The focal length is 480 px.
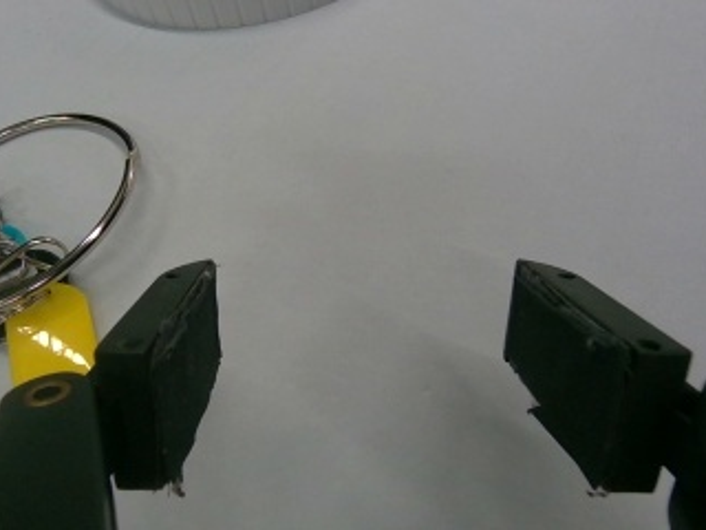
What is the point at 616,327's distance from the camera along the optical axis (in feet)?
0.238

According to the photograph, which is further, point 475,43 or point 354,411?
point 475,43

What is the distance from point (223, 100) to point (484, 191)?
103 millimetres

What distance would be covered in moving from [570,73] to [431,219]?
82 millimetres

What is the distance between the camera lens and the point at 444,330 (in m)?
0.134

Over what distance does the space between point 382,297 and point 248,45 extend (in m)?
0.126

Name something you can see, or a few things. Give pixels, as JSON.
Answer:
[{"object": "ring", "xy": [20, 208]}]

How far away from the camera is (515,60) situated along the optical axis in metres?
0.183

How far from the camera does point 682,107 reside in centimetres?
16.9

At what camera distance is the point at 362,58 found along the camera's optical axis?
0.188 m

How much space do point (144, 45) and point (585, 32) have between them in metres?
0.179

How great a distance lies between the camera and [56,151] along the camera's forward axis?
0.172 metres

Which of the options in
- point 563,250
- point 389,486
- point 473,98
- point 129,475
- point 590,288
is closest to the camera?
point 129,475

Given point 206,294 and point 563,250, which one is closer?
point 206,294

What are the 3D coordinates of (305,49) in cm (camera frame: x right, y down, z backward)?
(-1.9, -8.7, -19.3)

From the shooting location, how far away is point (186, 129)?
17.5cm

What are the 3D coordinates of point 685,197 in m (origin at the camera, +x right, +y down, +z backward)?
(0.100, -0.020, -0.151)

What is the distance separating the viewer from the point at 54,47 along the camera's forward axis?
0.667ft
